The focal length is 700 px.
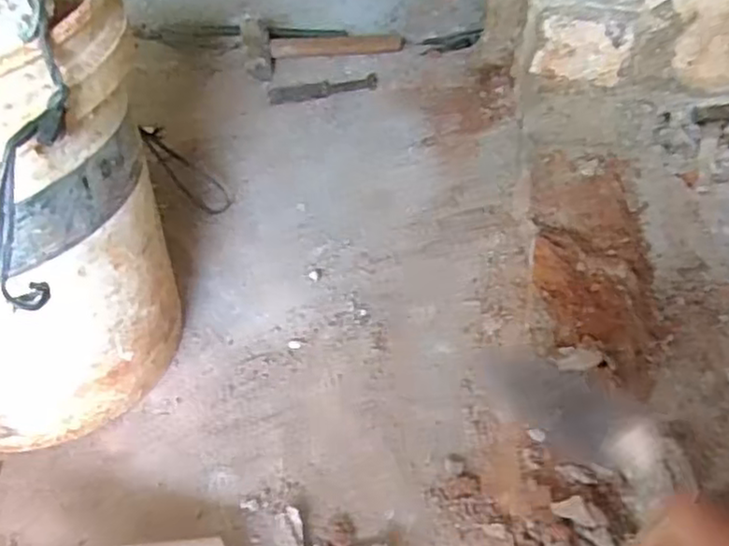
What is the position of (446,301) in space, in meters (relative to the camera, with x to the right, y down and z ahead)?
(0.089, 0.031, 0.762)

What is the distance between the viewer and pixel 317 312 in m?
0.758

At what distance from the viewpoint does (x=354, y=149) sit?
0.959 metres

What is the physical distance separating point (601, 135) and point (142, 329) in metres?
0.626

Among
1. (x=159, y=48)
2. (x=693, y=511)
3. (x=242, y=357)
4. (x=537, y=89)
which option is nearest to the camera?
(x=693, y=511)

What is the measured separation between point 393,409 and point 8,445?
35.6 centimetres

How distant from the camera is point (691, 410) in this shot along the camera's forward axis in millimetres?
649

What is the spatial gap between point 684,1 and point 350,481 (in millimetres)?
712

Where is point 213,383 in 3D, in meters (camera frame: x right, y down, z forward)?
(-0.151, 0.111, 0.700)

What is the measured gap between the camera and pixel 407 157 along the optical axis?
0.944m

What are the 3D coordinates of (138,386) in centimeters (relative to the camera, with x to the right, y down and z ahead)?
(-21.8, 10.9, 67.5)

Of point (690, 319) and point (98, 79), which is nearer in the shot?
point (98, 79)

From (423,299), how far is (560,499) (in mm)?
276

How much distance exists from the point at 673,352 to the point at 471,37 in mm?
606

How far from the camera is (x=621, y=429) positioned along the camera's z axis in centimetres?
46.4

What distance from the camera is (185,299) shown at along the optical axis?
2.551 feet

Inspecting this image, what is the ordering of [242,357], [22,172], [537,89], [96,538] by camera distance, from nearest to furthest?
[22,172], [96,538], [242,357], [537,89]

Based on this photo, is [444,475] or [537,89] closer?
[444,475]

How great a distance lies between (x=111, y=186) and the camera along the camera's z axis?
21.53 inches

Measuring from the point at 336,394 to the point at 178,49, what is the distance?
71.0 cm

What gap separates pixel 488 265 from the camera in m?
0.788

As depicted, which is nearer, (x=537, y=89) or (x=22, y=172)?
(x=22, y=172)

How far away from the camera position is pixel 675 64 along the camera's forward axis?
932mm
